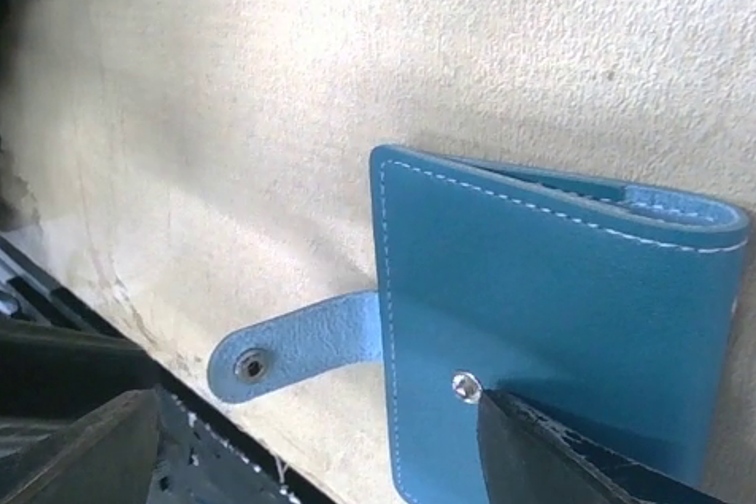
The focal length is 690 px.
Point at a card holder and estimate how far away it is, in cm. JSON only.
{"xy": [559, 274], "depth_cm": 12.3}
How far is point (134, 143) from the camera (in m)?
0.27
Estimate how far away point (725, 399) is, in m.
0.12
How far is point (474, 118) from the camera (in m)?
0.14
